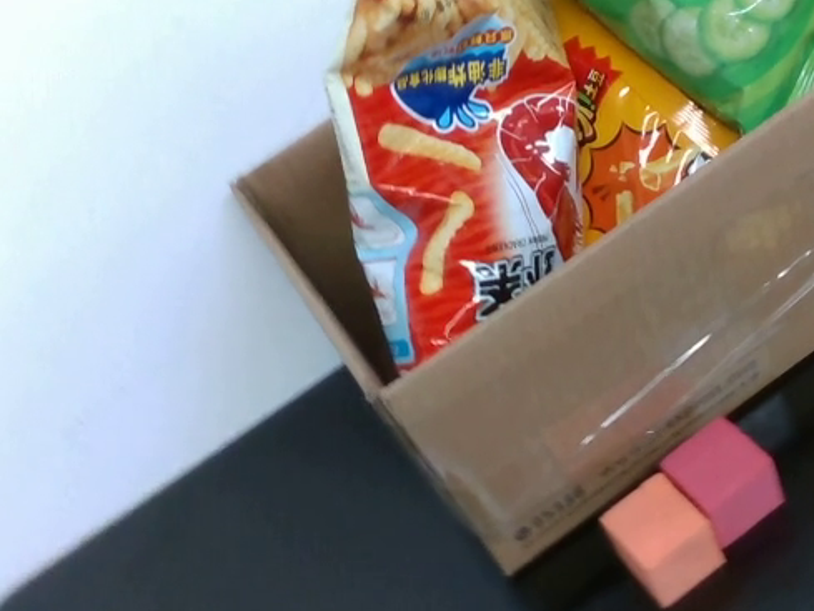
the orange block_width (millimetres) ... 41
